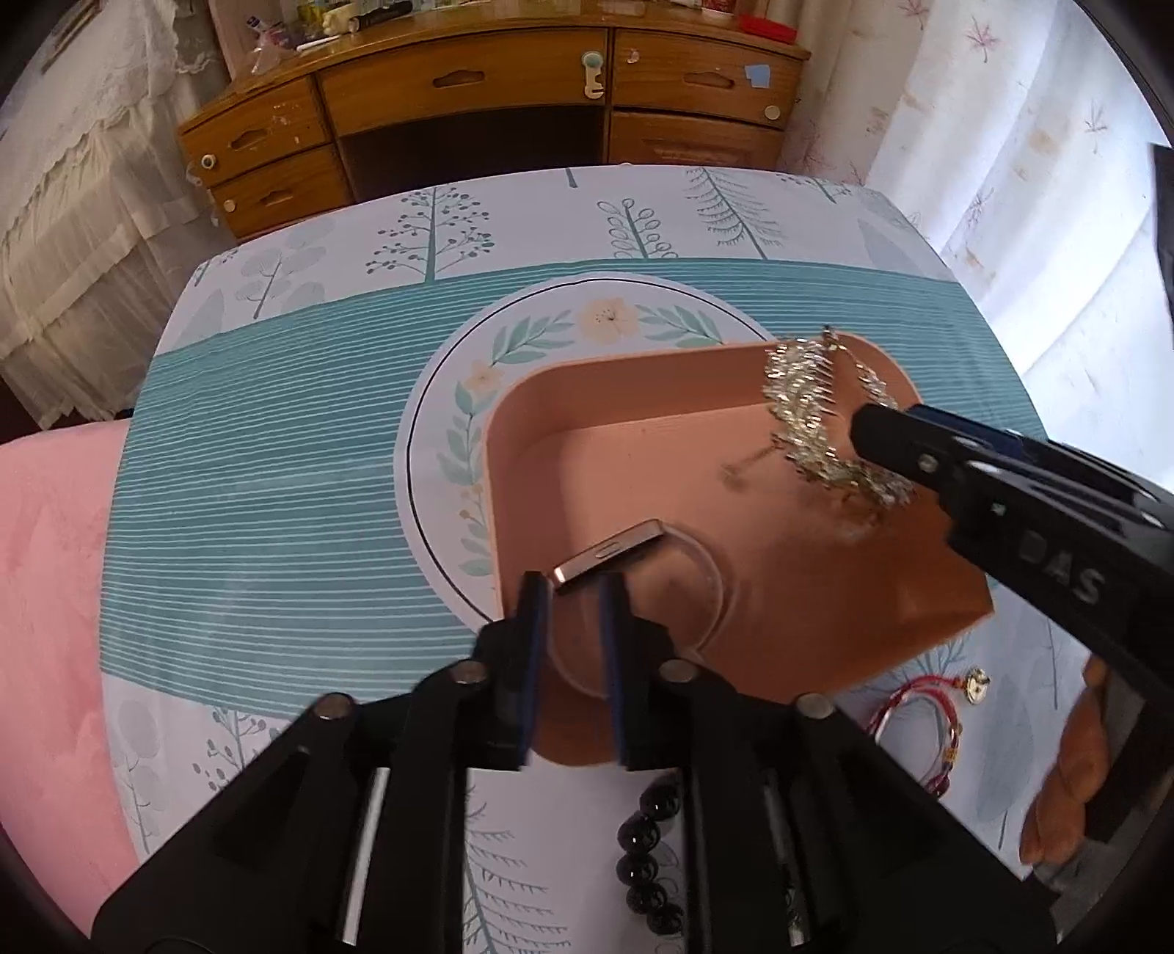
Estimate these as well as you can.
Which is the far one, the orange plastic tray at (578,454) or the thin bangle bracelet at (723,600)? The orange plastic tray
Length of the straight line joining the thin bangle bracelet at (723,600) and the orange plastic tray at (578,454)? ~8.5 centimeters
